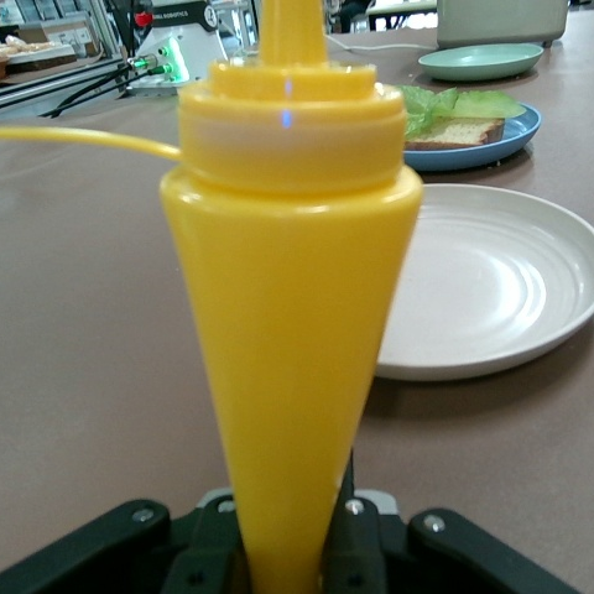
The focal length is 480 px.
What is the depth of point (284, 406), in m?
0.080
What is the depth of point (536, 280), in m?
0.277
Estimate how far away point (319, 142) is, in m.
0.064
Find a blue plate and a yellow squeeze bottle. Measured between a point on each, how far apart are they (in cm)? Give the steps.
Blue plate: pixel (433, 157), depth ~ 41.9 cm
Yellow squeeze bottle: pixel (293, 197), depth ~ 6.5 cm
Gap in the image plane ~ 13.9 cm
Depth gap = 41.9 - 6.5 = 35.4 cm
Straight-line distance = sqrt(gap in the image plane**2 + depth gap**2) = sqrt(13.9**2 + 35.4**2) = 38.0 cm
